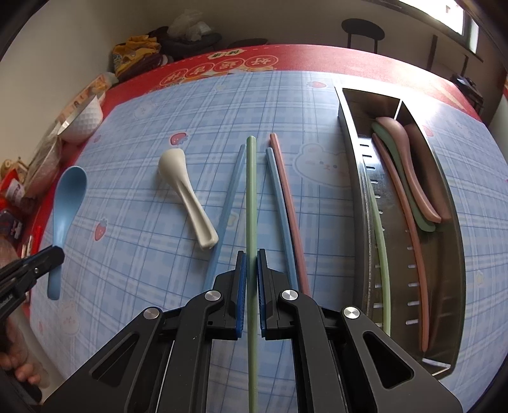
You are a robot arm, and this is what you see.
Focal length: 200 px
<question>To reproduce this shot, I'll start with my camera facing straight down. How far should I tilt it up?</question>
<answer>29 degrees</answer>
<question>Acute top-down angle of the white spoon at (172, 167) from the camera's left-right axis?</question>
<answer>63 degrees</answer>
